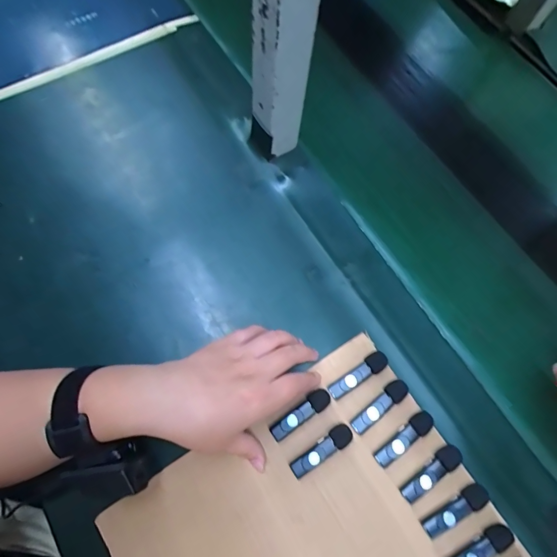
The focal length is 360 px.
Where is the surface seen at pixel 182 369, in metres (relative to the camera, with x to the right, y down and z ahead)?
(-0.077, 0.073, 0.293)

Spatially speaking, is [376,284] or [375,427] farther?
[376,284]

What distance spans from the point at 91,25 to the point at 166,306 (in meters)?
0.454

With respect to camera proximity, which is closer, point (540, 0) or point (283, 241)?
point (283, 241)

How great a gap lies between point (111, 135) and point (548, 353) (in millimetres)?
568

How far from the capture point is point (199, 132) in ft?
1.510

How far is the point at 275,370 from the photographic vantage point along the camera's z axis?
0.318 metres

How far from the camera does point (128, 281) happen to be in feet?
1.335

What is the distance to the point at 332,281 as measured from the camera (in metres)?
0.398

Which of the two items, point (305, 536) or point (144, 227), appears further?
point (144, 227)

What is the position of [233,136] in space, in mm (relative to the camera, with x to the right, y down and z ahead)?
(-57, -178, 455)

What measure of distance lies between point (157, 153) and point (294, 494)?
1.357ft

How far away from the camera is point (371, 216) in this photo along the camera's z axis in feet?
1.437

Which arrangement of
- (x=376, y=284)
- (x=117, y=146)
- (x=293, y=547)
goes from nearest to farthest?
(x=293, y=547) → (x=376, y=284) → (x=117, y=146)

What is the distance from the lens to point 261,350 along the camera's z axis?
12.75 inches

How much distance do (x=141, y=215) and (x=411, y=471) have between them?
0.400 meters

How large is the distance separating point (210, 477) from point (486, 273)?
37.0 centimetres

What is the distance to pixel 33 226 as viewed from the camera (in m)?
0.394

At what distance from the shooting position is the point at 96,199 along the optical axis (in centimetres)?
43.4

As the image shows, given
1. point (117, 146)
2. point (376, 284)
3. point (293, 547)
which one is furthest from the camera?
point (117, 146)

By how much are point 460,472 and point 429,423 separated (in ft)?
0.171

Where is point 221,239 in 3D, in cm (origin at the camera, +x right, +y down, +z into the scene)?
(-6.6, -4.5, 41.8)

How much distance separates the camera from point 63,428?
0.271 metres
